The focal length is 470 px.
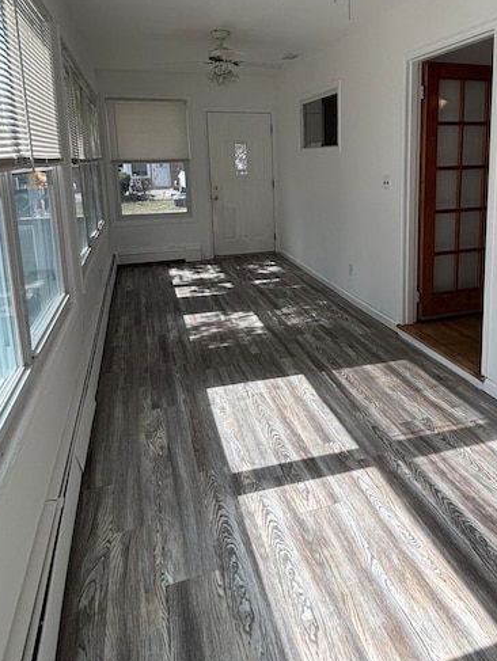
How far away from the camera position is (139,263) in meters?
6.46

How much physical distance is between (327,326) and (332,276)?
1.17 meters

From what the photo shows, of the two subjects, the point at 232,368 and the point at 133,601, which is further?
the point at 232,368

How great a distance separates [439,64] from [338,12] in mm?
892

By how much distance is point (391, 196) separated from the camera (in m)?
3.62

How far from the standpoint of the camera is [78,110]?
3707 mm

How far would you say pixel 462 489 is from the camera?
2169 mm

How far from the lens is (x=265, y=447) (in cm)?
260

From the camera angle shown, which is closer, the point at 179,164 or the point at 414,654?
the point at 414,654

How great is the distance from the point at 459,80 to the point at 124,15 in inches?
109

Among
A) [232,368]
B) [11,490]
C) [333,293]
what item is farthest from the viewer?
[333,293]

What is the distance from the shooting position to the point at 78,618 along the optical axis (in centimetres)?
182

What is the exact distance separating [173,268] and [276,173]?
6.38 ft

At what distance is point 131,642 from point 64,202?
6.77 ft

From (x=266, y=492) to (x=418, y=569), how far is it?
2.33 ft

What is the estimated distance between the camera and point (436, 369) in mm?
3233

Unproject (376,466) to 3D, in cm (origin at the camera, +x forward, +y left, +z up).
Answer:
(237, -63, -62)

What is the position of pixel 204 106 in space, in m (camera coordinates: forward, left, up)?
(5.90, 0.58, 2.99)

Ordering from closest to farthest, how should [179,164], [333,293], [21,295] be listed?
[21,295]
[333,293]
[179,164]

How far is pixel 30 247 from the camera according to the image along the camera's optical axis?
209 cm

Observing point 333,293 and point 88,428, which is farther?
point 333,293

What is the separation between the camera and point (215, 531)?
6.92 feet

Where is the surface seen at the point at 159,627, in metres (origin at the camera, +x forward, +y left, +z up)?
(1.77, 0.26, -0.91)
